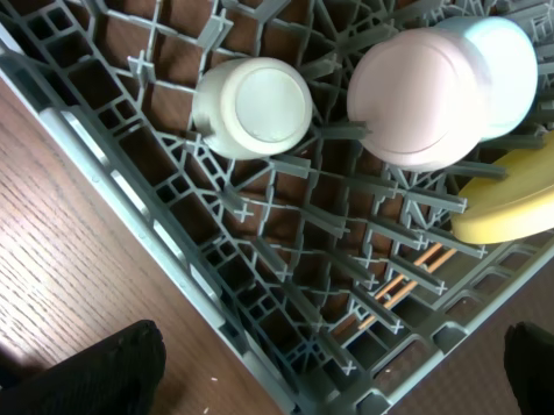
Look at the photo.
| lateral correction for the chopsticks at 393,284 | right |
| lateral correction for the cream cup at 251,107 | left |
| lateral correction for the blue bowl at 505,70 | right |
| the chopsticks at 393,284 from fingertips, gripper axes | 7.0 cm to the right; 18.2 cm down; 26.6 cm forward |
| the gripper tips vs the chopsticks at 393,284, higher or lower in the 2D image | lower |
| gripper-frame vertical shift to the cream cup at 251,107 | 2.8 cm up |
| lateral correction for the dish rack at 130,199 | left |
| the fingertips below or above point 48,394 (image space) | above |
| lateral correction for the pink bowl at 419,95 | right |
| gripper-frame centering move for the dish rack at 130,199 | 12.1 cm to the left; 2.2 cm down |
